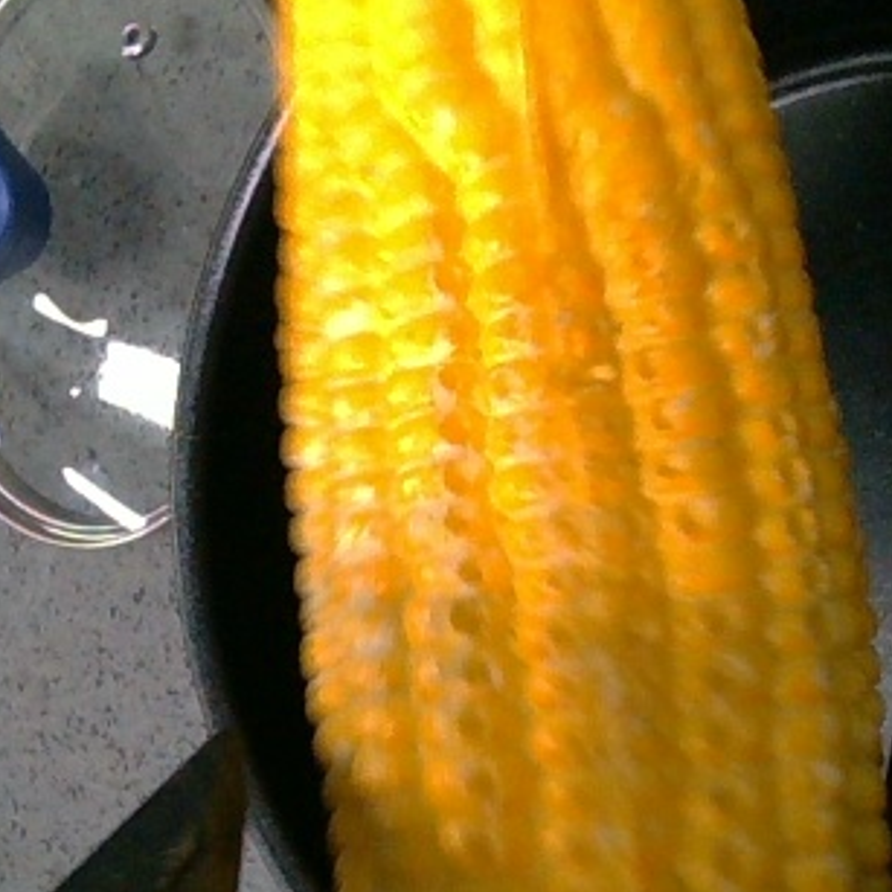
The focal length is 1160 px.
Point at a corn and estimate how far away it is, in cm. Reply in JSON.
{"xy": [591, 663], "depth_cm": 8.5}
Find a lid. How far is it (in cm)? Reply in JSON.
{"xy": [111, 45], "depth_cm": 30.8}
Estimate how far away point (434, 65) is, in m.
0.093
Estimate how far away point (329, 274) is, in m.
0.098
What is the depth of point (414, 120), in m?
0.094
